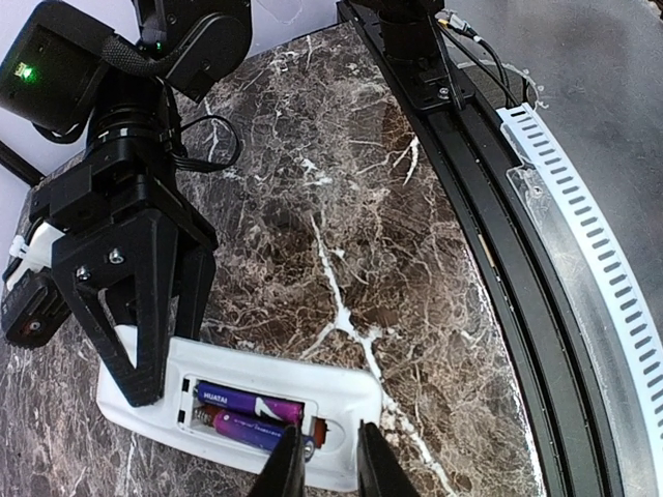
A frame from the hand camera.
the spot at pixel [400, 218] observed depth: 0.293 m
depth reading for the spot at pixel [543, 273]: 0.238 m
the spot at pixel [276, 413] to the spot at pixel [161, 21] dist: 0.217 m
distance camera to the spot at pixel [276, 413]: 0.122 m
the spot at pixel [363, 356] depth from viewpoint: 0.256 m
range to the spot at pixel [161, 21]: 0.167 m
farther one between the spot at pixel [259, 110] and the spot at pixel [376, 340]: the spot at pixel [259, 110]
